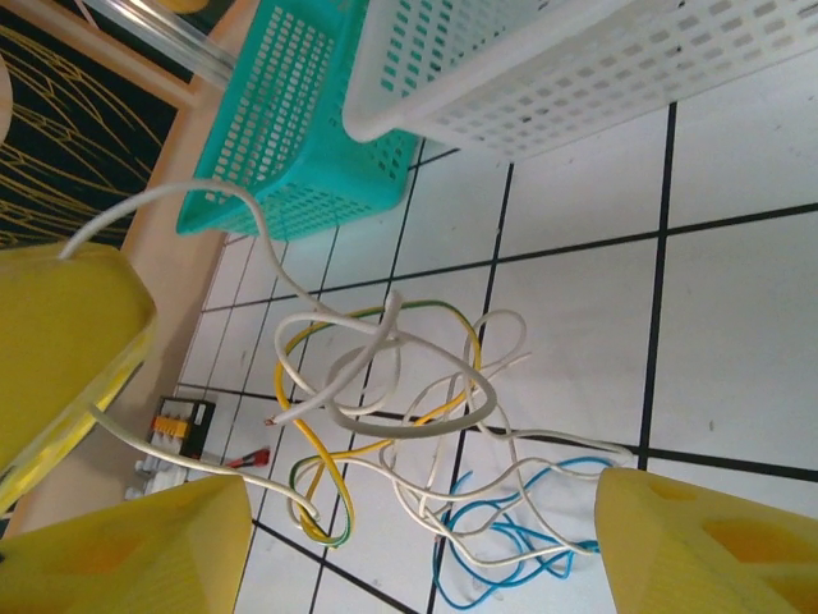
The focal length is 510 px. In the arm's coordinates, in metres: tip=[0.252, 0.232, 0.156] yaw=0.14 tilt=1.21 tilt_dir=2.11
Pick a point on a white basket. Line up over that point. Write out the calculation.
White basket: at (566, 82)
Spot straight below the gripper: (714, 561)
Offset right in the image ≈ 0.022 m, ignoring height (the point only appears left of the landing spot because of the viewpoint)
Offset up in the image ≈ 0.188 m
Image right, in the arm's axes = (cos(yaw), sin(yaw)) = (cos(0.14), sin(0.14)) = (0.990, 0.140)
Image up, in the arm's axes = (-sin(yaw), cos(yaw)) = (-0.140, 0.990)
Move = offset right * image right + offset up * image up = 0.022 * (0.990, 0.140) + 0.188 * (-0.140, 0.990) = (-0.005, 0.189) m
Target = tip + move = (0.252, 0.232) + (-0.005, 0.189) = (0.247, 0.421) m
Distance to move = sqrt((-0.005)^2 + 0.189^2) = 0.189 m
Lined up before moving (within 0.02 m)? 0.189 >= 0.02, so no
